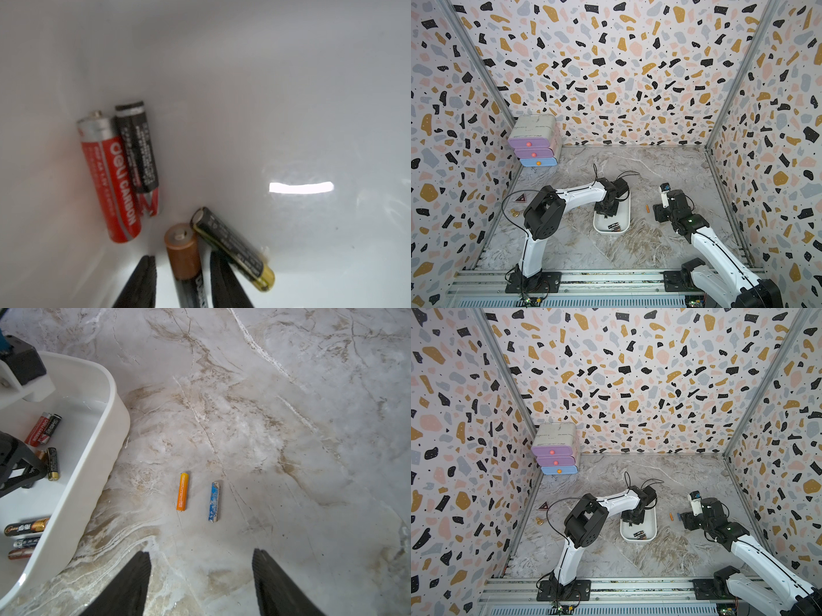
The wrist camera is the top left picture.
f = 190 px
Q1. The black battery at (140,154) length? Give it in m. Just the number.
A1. 0.041

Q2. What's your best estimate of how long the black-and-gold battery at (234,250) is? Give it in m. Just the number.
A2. 0.048

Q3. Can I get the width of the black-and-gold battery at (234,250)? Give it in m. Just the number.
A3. 0.011

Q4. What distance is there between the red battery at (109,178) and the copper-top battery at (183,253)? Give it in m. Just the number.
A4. 0.040

